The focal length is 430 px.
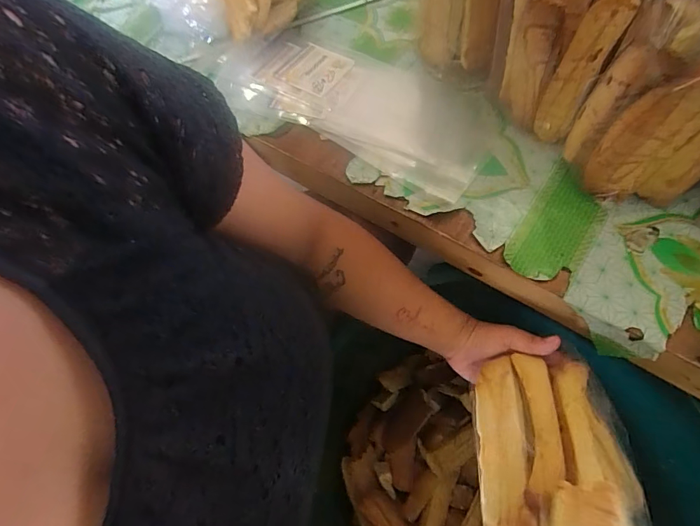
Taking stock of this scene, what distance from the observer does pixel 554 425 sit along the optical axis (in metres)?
0.326

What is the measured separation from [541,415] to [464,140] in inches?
11.12

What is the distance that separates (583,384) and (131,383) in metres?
0.341

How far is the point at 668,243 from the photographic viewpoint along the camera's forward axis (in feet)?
1.225

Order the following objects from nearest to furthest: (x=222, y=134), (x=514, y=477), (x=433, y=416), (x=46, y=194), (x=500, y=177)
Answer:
(x=46, y=194) < (x=222, y=134) < (x=514, y=477) < (x=500, y=177) < (x=433, y=416)

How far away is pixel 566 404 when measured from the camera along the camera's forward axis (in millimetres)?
347

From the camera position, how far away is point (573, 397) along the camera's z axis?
35.0 centimetres

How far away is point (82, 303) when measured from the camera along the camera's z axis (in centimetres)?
17.1

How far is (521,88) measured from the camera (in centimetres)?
41.3

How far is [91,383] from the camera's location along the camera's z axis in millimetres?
173

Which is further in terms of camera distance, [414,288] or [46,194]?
[414,288]

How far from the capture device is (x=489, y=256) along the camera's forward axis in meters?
0.396

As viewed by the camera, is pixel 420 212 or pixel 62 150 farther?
pixel 420 212

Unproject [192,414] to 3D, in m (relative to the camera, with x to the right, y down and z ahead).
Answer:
(-0.069, 0.067, 0.196)

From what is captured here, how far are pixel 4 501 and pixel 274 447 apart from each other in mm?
110

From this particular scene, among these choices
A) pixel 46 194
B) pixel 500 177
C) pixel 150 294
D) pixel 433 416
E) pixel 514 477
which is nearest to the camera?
pixel 46 194

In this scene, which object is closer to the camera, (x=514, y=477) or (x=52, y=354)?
(x=52, y=354)

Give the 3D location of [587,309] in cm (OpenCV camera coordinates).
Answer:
(20.9, 4.1, 36.0)

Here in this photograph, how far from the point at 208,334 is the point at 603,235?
35.6cm

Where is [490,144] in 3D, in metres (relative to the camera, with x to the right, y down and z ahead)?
(0.150, -0.125, 0.444)

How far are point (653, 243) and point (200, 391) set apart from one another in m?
0.395

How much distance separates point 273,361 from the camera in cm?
23.3

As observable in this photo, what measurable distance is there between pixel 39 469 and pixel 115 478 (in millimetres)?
25
